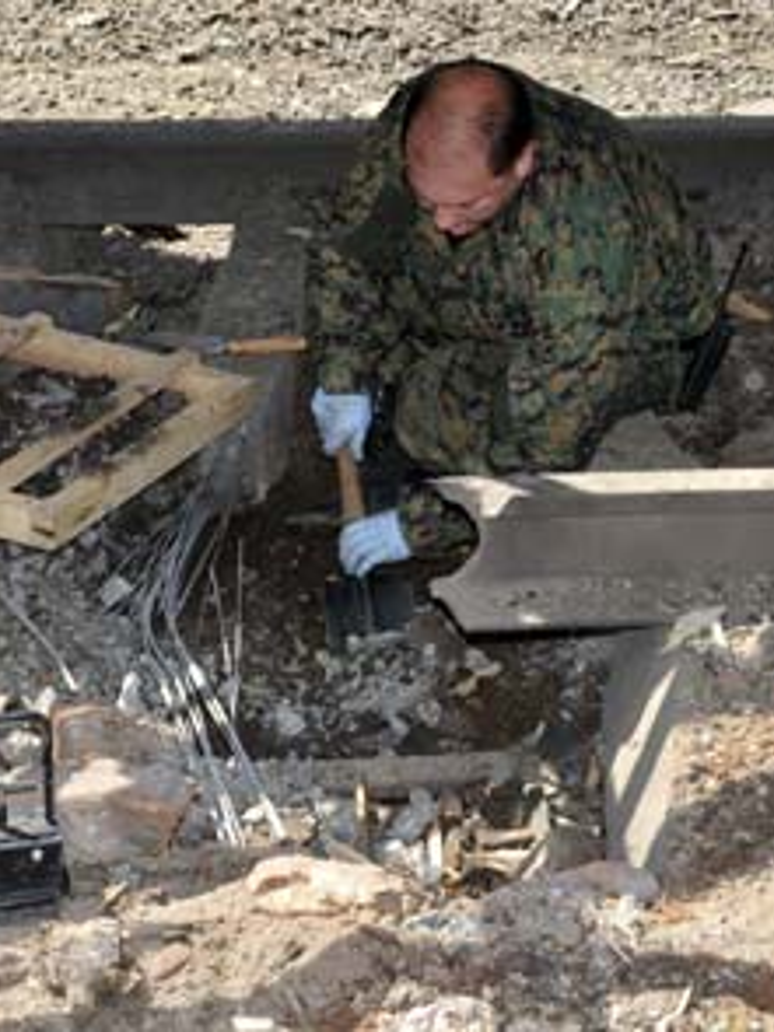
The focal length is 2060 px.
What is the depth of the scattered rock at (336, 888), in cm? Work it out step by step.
Opposite edges: (245, 885), (405, 885)
Actual size: about 38.7 cm
Size in pixels = 405 - 245 = 160 px
Depth = focal length * actual size / size in pixels = 2060 * 38.7 / 160 = 498.3 cm
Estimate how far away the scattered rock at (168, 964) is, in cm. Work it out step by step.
Opposite edges: (141, 973), (191, 949)
Actual size: about 12.8 cm
Size in pixels = sqrt((191 - 141)^2 + (973 - 949)^2) = 55 px
Depth = focal length * actual size / size in pixels = 2060 * 12.8 / 55 = 479.4 cm
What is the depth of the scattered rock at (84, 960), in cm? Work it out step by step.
Opposite edges: (84, 920), (84, 1015)
Actual size: about 21.4 cm
Size in pixels = 1015 - 920 = 95 px
Depth = focal length * actual size / size in pixels = 2060 * 21.4 / 95 = 464.0 cm
